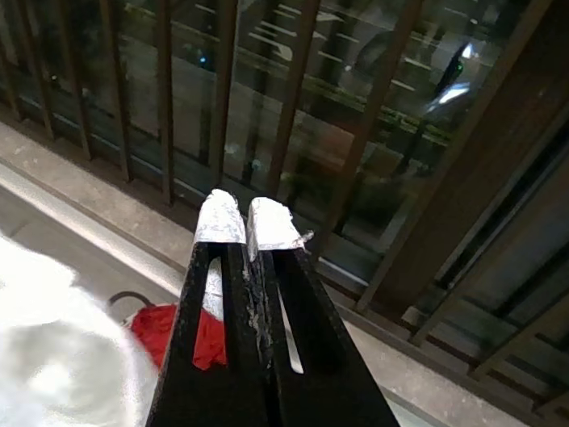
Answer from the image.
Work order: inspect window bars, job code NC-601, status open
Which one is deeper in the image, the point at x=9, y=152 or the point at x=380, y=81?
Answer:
point at x=9, y=152
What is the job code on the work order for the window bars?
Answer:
NC-601
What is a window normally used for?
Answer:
It lets in light and lets people see outside.
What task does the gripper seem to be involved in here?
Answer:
Possibly picking up the red item
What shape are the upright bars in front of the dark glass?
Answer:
They are long, thin and straight.
